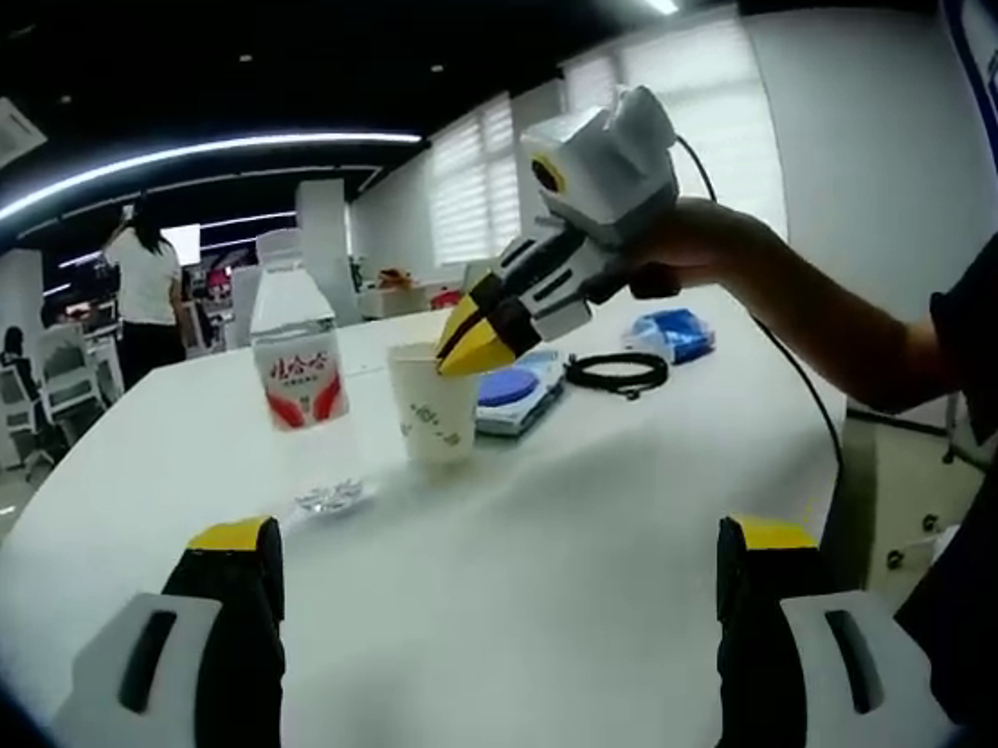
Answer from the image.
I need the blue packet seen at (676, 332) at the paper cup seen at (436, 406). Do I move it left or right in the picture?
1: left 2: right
1: left
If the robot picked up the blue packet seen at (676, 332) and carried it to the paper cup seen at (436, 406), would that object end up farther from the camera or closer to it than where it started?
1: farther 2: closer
2: closer
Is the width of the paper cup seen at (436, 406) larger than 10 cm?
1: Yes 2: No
2: No
